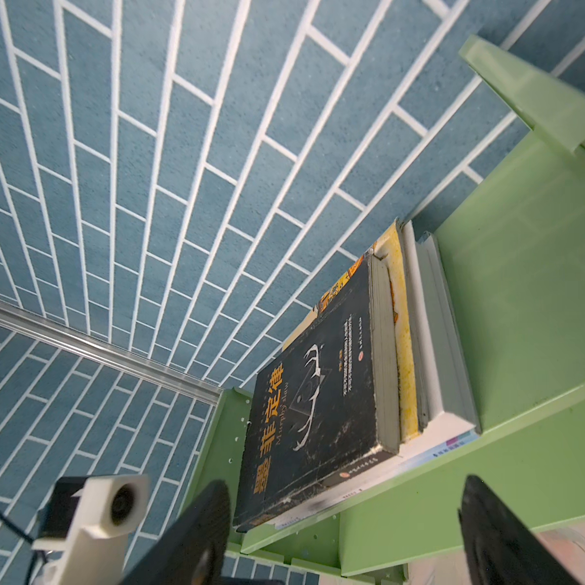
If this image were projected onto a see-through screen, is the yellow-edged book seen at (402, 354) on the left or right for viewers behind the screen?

left

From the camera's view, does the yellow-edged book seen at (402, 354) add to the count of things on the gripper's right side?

yes

